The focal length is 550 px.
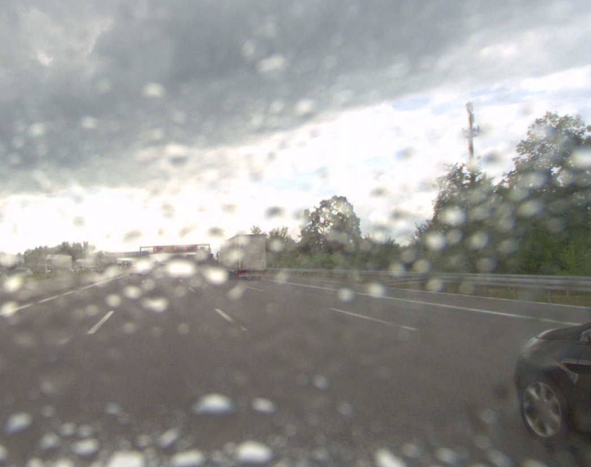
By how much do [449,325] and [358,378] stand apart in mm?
7011

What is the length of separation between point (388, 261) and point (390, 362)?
1745 inches

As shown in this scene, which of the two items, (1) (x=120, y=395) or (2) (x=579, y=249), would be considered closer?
(1) (x=120, y=395)

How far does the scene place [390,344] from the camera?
416 inches

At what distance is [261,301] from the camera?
72.8 ft

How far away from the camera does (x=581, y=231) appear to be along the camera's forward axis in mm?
35162

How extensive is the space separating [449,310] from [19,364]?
13.2 meters

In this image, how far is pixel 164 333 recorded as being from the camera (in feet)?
38.6

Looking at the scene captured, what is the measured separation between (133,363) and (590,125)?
5152cm

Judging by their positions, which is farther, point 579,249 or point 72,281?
point 72,281

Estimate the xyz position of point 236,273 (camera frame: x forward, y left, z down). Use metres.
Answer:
(50.01, 5.66, 3.57)

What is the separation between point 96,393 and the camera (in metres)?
6.00

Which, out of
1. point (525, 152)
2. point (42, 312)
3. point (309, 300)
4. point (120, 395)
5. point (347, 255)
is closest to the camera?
point (120, 395)

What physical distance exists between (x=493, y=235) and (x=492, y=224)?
0.60 m

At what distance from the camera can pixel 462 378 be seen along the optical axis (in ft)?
24.9

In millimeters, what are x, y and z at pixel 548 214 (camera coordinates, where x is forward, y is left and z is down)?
(43066, -16049, -1109)

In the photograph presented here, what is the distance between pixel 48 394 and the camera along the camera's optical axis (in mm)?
5842

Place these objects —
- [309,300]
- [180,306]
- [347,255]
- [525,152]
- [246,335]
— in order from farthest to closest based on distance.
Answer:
[347,255] > [525,152] > [309,300] > [180,306] > [246,335]

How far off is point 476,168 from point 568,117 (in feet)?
25.9

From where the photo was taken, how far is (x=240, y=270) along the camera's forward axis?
4700 centimetres

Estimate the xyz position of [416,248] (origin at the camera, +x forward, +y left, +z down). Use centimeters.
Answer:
(5657, -1041, 161)

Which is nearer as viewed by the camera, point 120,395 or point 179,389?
point 120,395

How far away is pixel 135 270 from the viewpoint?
236 feet
